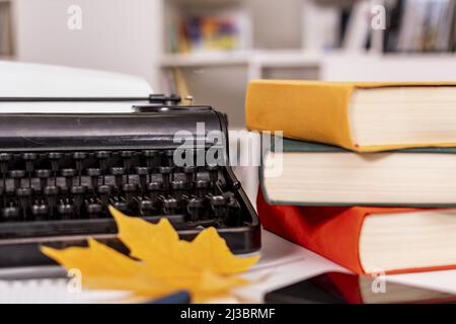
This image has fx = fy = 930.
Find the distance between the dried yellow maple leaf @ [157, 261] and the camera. Roughly 61.9 cm from the viewpoint.
